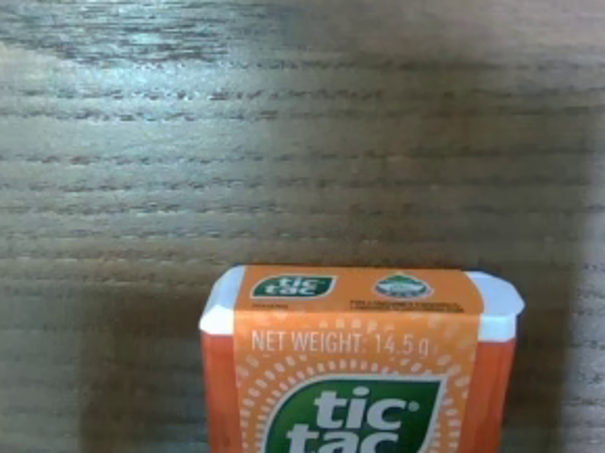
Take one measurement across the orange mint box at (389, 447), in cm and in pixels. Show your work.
True size: about 3.6 cm
Edge pixels: (211, 447), (497, 447)
Size in pixels = 497 - 211 = 286 px
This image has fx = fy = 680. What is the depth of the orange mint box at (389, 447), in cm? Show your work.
Distance from the camera = focal length * true size / size in pixels = 680 * 3.6 / 286 = 8.6 cm
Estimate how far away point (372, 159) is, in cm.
9.0
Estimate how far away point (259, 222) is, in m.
0.093
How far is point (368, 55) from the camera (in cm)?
8.5
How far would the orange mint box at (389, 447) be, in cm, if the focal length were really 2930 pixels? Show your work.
Distance from the camera = focal length * true size / size in pixels = 2930 * 3.6 / 286 = 36.9 cm
